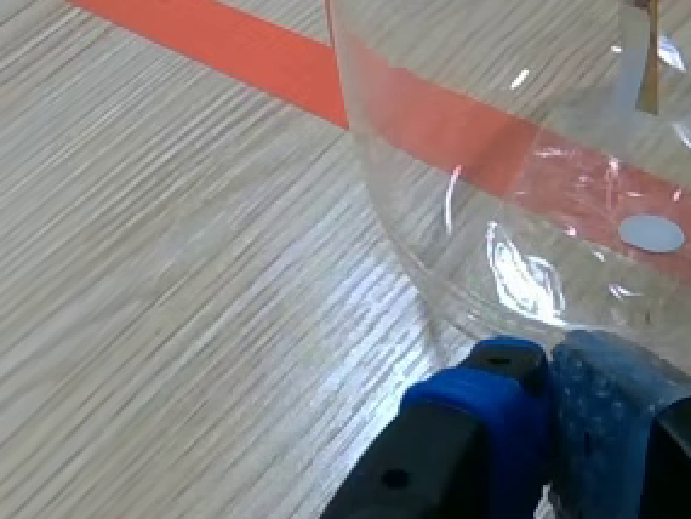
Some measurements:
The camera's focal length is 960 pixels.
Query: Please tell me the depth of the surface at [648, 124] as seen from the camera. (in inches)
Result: 7.5 in
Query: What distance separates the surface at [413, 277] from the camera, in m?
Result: 0.182 m
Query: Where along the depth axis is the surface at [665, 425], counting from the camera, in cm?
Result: 9.2 cm
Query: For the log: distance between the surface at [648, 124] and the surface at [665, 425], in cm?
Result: 11.2 cm
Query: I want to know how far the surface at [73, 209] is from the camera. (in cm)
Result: 22.3 cm
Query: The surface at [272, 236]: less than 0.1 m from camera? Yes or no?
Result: no
